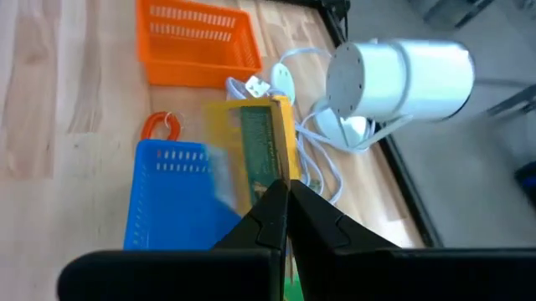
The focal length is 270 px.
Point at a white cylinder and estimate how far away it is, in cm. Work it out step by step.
Position in the image: (397, 78)
Opposite edges: (327, 80), (473, 80)
Apparent size = 473 − 327 = 146 px
Real size ≈ 17.4 cm
Distance from the camera = focal length × real size ÷ apparent size = 270 × 17.4 ÷ 146 = 32.2 cm
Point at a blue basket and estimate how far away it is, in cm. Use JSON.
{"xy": [181, 220], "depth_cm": 29.3}
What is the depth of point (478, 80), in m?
2.662
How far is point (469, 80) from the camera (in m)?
0.327
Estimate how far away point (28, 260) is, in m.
0.234
